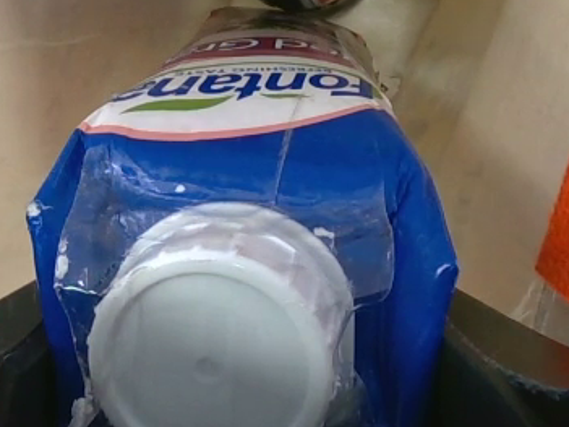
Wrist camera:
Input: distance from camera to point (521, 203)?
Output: About 14.9cm
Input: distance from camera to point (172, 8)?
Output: About 25.9cm
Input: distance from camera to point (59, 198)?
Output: About 8.5cm
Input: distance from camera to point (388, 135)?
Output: About 9.6cm
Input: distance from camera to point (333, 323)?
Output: About 7.5cm
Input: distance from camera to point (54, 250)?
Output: About 8.3cm
